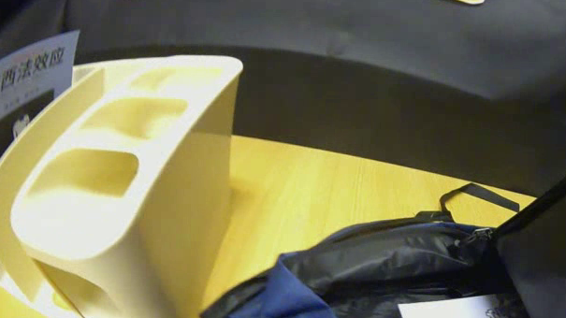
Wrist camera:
What's the camera's distance to point (308, 153)?
498 mm.
Is it the case that point (368, 98) lies farther from the camera than point (224, 75)?
Yes.
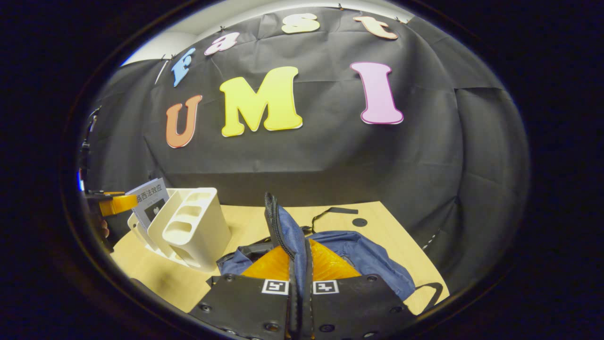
What's the camera's distance to point (272, 125)?
553 mm.
Is it the case that point (379, 89) lies farther from the camera than point (204, 136)?
No.
